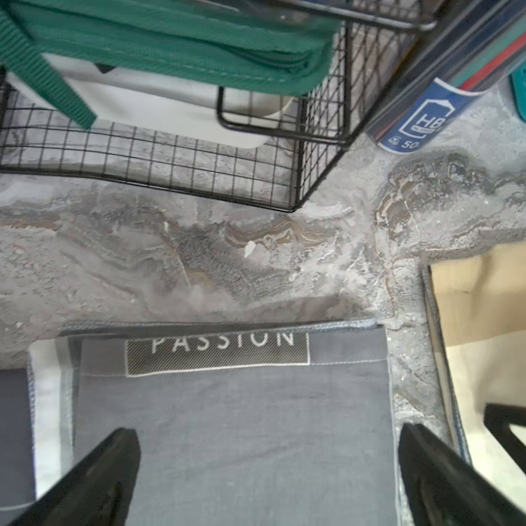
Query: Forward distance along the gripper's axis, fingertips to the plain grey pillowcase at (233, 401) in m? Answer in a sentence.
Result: I'd say 0.079 metres.
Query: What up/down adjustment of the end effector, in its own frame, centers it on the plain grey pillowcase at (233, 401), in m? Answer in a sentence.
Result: Move the gripper 0.080 metres down.
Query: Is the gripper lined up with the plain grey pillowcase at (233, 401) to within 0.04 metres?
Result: no
